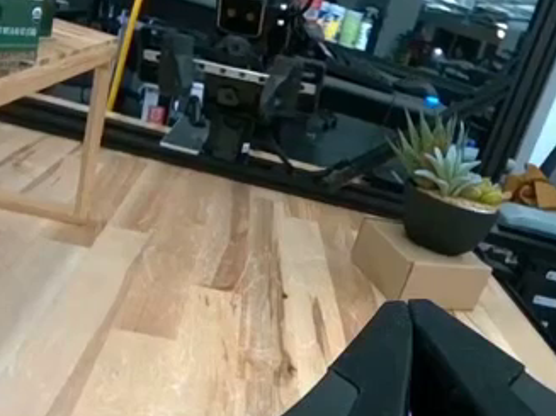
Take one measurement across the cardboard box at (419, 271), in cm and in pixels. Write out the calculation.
True size ≈ 13.9 cm
Endpoints: (355, 244), (478, 296)
Size in the image = sqrt((478 - 355)^2 + (296 - 244)^2) = 134 px
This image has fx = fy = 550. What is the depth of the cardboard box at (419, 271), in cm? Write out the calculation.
Distance = focal length * true size / size in the image = 550 * 13.9 / 134 = 57.1 cm
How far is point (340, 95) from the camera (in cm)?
103.1
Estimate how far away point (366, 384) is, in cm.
7.0
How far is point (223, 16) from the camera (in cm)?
53.6
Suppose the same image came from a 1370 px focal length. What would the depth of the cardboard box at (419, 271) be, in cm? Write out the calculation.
Distance = focal length * true size / size in the image = 1370 * 13.9 / 134 = 142.1 cm
